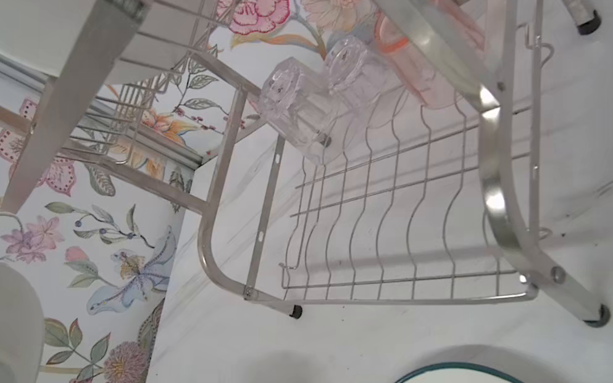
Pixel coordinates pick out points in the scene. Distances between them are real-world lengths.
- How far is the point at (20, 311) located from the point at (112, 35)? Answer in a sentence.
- Going straight from the point at (20, 311) to the point at (112, 35) covers 20.9 centimeters.
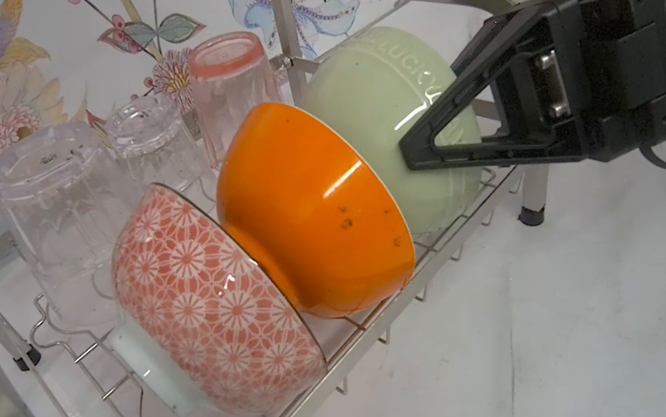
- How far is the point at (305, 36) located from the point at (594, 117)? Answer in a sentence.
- Going straight from the point at (305, 36) to the point at (594, 117) covers 51.8 centimeters.
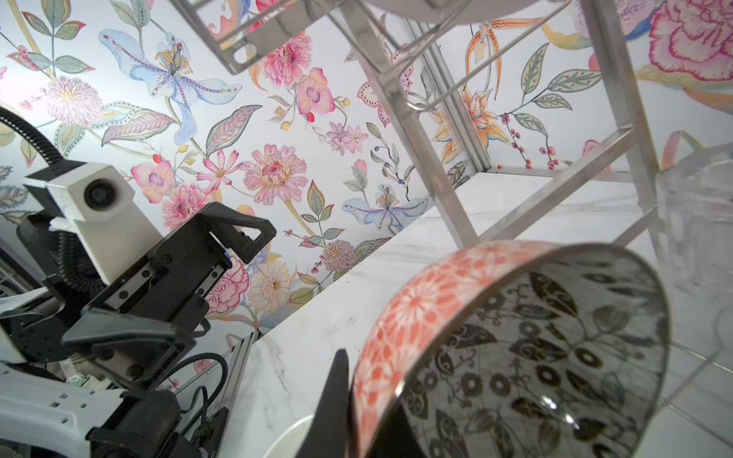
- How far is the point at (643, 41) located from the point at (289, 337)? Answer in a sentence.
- Going straight from the point at (643, 41) to the point at (289, 337) covers 70.7 centimeters.
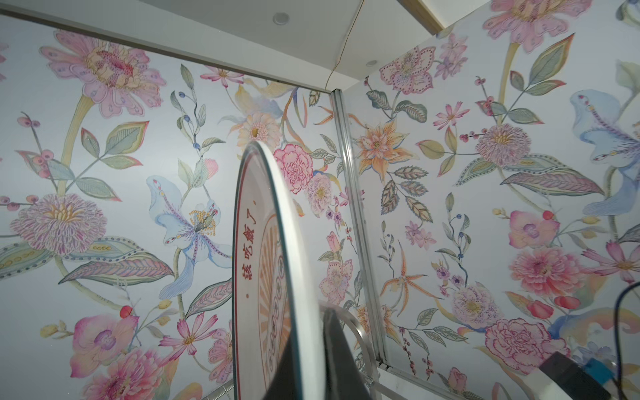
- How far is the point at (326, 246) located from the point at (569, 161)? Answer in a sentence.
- Going straight from the point at (326, 246) to the point at (569, 161) covers 61.8 centimeters.
